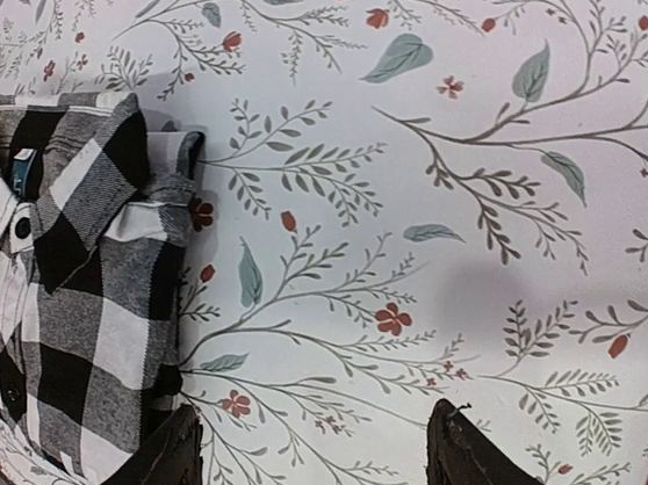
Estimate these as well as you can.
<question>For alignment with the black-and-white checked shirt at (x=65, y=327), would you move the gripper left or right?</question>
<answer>Left.</answer>
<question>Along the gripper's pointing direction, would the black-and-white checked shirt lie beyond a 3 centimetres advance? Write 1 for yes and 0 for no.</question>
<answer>1</answer>
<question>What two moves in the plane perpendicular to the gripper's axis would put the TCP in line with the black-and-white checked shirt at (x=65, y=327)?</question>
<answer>Left by 12.6 centimetres, then down by 3.6 centimetres.</answer>
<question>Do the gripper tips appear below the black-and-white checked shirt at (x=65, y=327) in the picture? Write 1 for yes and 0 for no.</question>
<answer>1.</answer>
